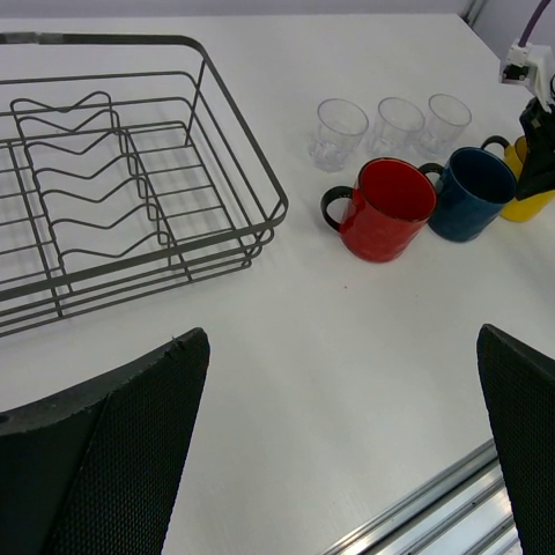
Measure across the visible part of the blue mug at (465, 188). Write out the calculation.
Actual size ≈ 9.5 cm
Edges: (451, 155), (483, 228)
Size in pixels = √((483 − 451)² + (228 − 155)²) = 80 px
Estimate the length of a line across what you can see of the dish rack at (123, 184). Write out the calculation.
Actual size ≈ 25.7 cm
Edges: (127, 35), (127, 300)
Size in pixels = 300 − 35 = 265 px
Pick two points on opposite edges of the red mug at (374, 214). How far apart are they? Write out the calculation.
Actual size ≈ 11.5 cm
Edges: (342, 240), (424, 175)
Size in pixels = √((424 − 342)² + (240 − 175)²) = 105 px
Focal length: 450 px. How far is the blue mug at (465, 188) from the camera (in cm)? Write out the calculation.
Distance from the camera = focal length × actual size ÷ size in pixels = 450 × 9.5 ÷ 80 = 53.4 cm
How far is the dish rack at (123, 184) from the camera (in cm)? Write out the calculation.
Distance from the camera = focal length × actual size ÷ size in pixels = 450 × 25.7 ÷ 265 = 43.6 cm
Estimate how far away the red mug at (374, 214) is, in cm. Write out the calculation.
Distance from the camera = focal length × actual size ÷ size in pixels = 450 × 11.5 ÷ 105 = 49.3 cm
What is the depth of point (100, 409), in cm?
8.6
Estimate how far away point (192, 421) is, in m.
0.134
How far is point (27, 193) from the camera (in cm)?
43.3
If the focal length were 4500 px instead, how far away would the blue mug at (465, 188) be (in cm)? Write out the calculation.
Distance from the camera = focal length × actual size ÷ size in pixels = 4500 × 9.5 ÷ 80 = 534.4 cm
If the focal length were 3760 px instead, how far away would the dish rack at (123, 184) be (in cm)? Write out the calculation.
Distance from the camera = focal length × actual size ÷ size in pixels = 3760 × 25.7 ÷ 265 = 364.6 cm
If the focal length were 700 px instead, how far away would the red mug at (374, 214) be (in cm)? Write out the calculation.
Distance from the camera = focal length × actual size ÷ size in pixels = 700 × 11.5 ÷ 105 = 76.7 cm
